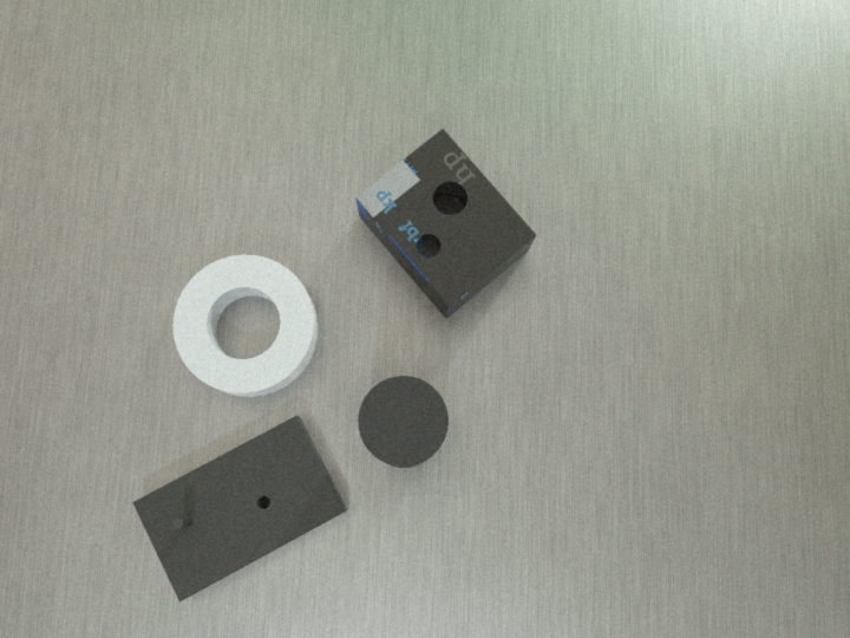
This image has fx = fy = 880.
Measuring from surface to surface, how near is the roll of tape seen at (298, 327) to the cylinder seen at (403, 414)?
Around 37 mm.
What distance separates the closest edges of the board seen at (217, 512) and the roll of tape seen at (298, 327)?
Around 16 mm.
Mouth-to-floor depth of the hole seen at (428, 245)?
Around 12 mm.
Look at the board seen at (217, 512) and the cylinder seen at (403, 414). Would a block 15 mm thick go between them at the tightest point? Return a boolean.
True
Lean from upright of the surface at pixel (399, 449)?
Around 90°.
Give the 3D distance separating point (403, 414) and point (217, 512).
Around 110 mm.
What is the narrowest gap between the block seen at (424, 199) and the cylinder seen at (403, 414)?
Around 38 mm.
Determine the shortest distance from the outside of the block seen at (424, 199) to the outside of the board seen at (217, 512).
Around 79 mm.
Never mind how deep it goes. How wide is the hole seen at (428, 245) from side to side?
Around 11 mm.
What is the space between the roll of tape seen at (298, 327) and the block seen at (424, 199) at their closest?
Around 41 mm.
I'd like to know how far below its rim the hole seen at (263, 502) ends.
Around 8 mm.
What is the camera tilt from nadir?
Around 10°.
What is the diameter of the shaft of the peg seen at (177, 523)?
Around 4 mm.
